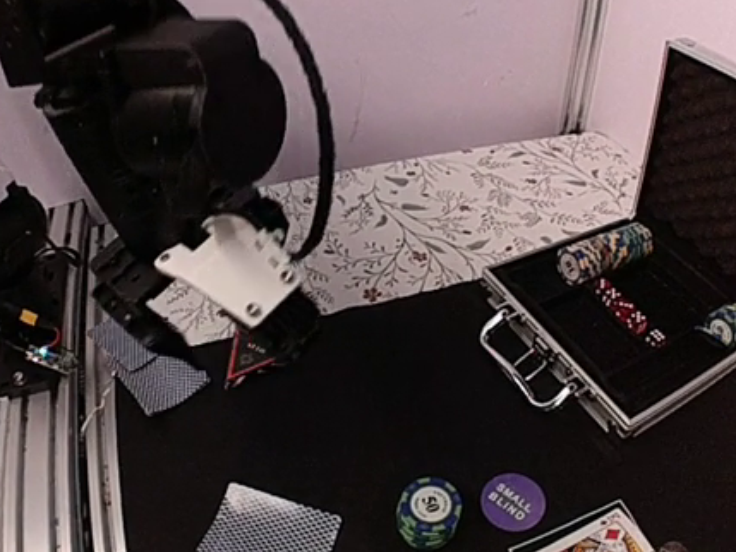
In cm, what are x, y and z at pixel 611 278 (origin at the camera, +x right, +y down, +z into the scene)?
(24.2, 0.2, 54.7)

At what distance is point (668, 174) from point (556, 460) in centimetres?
31.6

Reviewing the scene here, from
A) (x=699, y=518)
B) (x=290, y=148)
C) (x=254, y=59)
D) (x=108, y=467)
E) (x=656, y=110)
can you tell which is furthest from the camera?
(x=290, y=148)

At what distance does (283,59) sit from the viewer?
0.683 m

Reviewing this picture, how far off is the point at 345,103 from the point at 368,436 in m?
0.472

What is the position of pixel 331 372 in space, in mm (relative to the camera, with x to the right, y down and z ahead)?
(-30, 80, 481)

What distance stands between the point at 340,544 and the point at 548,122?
728 millimetres

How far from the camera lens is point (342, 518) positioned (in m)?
0.378

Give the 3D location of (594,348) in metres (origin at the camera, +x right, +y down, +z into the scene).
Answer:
(0.197, 0.063, 0.481)

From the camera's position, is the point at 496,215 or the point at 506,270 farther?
the point at 496,215

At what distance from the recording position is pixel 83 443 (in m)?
0.425

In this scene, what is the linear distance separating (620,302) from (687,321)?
7.2 cm

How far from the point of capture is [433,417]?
1.455ft

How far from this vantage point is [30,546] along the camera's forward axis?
13.72 inches

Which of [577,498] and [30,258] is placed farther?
[30,258]

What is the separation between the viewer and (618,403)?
407 millimetres

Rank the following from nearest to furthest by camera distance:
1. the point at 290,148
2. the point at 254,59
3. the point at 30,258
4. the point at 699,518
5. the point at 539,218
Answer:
the point at 254,59
the point at 699,518
the point at 30,258
the point at 539,218
the point at 290,148

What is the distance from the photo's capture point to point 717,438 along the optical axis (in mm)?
411

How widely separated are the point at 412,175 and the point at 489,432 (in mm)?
386

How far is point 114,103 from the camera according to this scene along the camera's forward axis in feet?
0.759

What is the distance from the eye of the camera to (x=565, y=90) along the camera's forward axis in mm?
843

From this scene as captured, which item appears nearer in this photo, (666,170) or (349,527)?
(349,527)

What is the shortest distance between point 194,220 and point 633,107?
0.682 m
